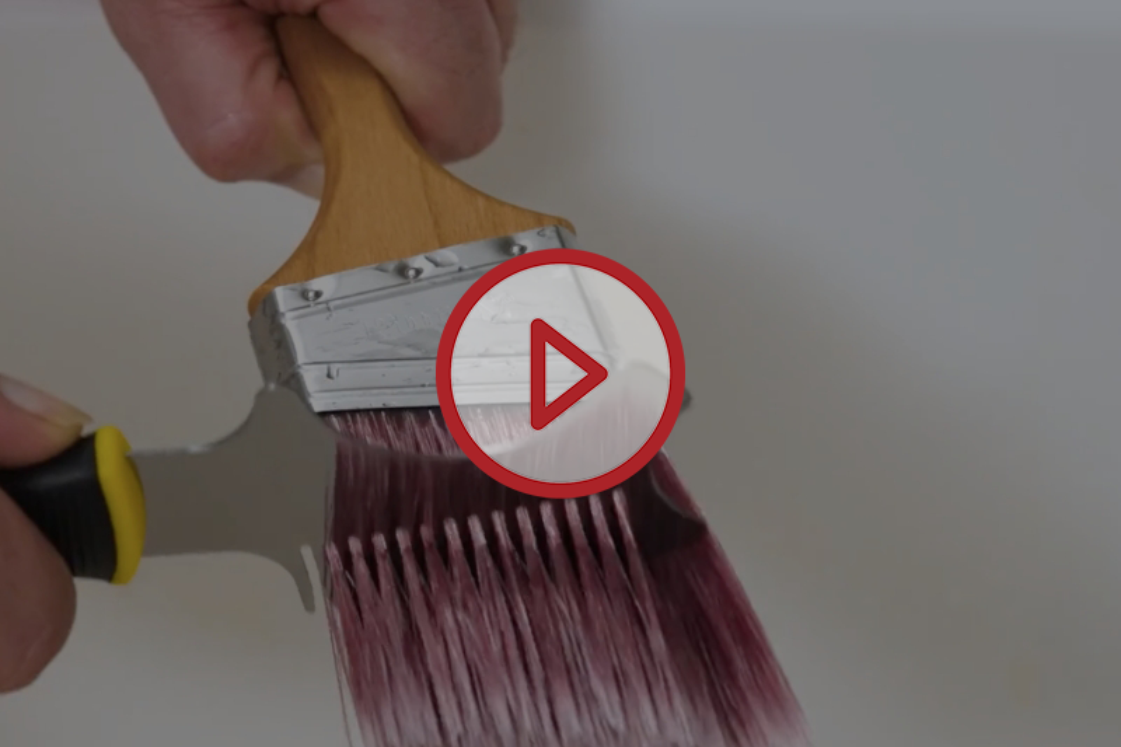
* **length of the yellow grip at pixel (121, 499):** 3.1 cm
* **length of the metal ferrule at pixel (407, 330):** 7.3 cm
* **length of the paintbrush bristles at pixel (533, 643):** 9.7 cm
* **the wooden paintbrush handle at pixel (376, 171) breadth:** 6.1 cm
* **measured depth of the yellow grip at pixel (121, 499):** 31.2 cm
